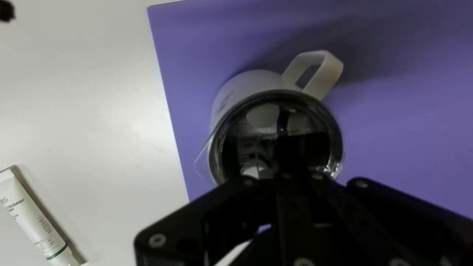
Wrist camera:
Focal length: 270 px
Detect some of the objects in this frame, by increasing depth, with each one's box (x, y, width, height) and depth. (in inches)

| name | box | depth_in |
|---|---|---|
| purple mat | [148, 0, 325, 218] | 10.0 |
| white tube | [0, 169, 79, 97] | 11.3 |

